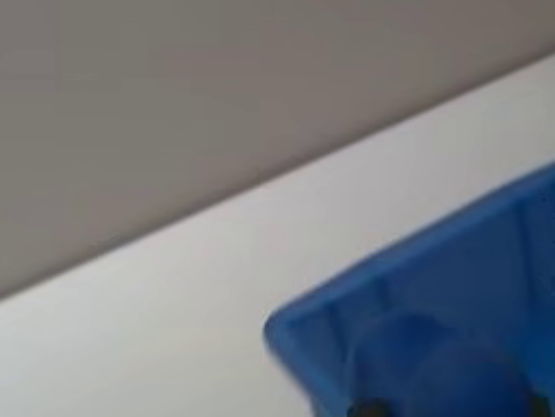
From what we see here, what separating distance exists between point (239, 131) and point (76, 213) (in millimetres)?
111

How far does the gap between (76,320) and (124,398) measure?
8.1 centimetres

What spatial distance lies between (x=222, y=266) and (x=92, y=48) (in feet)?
0.48

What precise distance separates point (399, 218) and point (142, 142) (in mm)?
166

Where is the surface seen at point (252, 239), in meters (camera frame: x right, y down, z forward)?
(-0.013, 0.018, 0.519)

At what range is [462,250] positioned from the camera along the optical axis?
0.35 meters

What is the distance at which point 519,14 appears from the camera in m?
0.61

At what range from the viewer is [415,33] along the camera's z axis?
585 mm

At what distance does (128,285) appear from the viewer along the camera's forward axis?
51.3 cm

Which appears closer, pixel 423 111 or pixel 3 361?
pixel 3 361

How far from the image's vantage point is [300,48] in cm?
55.5

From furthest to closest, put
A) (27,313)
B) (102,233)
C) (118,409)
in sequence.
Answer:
(102,233) → (27,313) → (118,409)

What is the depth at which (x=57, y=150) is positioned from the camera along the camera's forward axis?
0.52 metres

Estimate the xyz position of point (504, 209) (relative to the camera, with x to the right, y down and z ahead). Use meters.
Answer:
(0.095, 0.001, 0.353)

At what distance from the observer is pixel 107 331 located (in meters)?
0.48

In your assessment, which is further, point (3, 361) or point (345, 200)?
point (345, 200)

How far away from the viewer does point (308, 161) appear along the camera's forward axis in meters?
0.59

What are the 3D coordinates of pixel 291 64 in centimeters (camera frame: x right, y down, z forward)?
(1.0, -9.4, 55.8)

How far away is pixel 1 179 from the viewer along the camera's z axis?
515 millimetres

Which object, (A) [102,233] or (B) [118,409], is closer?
(B) [118,409]

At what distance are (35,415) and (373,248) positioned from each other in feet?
0.62

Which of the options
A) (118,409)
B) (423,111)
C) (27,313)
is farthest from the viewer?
(423,111)

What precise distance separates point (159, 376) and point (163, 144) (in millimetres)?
163
